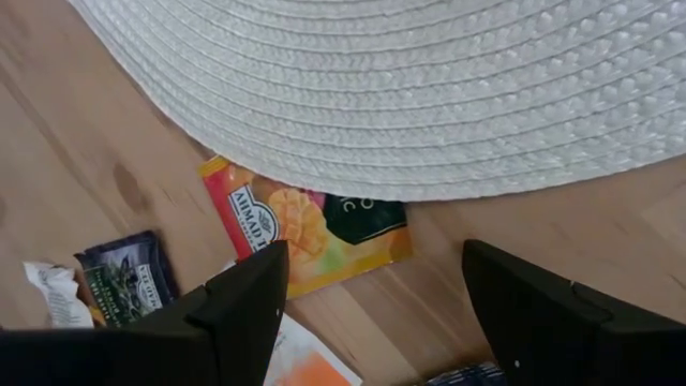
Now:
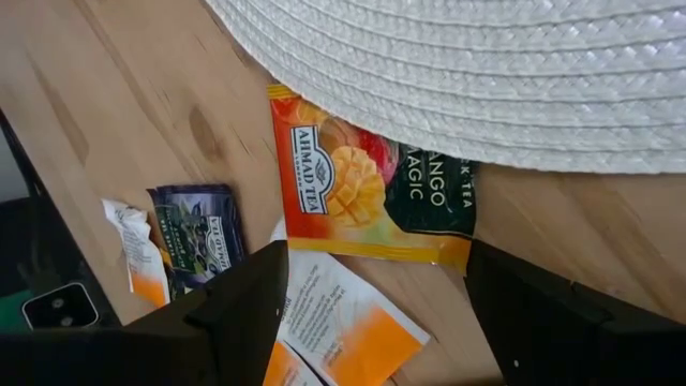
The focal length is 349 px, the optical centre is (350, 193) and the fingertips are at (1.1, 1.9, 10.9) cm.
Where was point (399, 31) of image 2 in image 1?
[285, 96]
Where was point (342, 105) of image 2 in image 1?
[247, 157]
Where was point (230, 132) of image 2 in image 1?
[155, 185]
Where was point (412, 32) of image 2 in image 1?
[295, 96]
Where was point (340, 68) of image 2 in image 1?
[242, 126]
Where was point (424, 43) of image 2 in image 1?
[306, 105]
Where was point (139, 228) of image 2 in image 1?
[66, 288]
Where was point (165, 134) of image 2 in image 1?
[95, 195]
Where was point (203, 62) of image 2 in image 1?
[125, 123]
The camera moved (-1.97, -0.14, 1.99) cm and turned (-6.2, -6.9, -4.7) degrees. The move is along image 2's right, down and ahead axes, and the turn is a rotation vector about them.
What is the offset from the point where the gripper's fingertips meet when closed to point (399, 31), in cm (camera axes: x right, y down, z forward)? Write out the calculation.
Match in image 1: (285, 96)
Lens distortion: small
Without the rotation = (285, 96) rotated by (6.2, 6.9, 4.7) degrees = (336, 52)
Shift in x = 336 − 399 = -63 px
Pixels from centre = 336 − 350 = -14 px
Depth = (focal length × move right − pixels from centre × move ahead) / shift = (349 × (-1.97) − (-14) × 1.99) / (-63) = (-687.53 − (-27.86)) / (-63) = -659.67 / (-63) = 10.5 cm
Right of the camera = (x − centre x) × depth / focal length = (399 − 350) × 10.5 / 349 = 1.5 cm
Down from the camera = (y − centre y) × depth / focal length = (31 − 193) × 10.5 / 349 = -4.9 cm
Offset = (right, down, depth) − fingertips = (1.5, -4.9, 10.5) − (1.1, 1.9, 10.9) = (0.4, -6.8, -0.4) cm
Is that point where the fingertips would close? no
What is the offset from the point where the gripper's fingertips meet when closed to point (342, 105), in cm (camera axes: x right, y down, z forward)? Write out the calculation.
Match in image 1: (247, 157)
Lens distortion: small
Without the rotation = (247, 157) rotated by (6.2, 6.9, 4.7) degrees = (295, 113)
Shift in x = 295 − 342 = -47 px
Pixels from centre = 295 − 350 = -55 px
Depth = (focal length × move right − pixels from centre × move ahead) / shift = (349 × (-1.97) − (-55) × 1.99) / (-47) = (-687.53 − (-109.45)) / (-47) = -578.08 / (-47) = 12.3 cm
Right of the camera = (x − centre x) × depth / focal length = (342 − 350) × 12.3 / 349 = -0.3 cm
Down from the camera = (y − centre y) × depth / focal length = (105 − 193) × 12.3 / 349 = -3.1 cm
Offset = (right, down, depth) − fingertips = (-0.3, -3.1, 12.3) − (1.1, 1.9, 10.9) = (-1.4, -5.0, 1.4) cm
Is that point where the fingertips would close? no
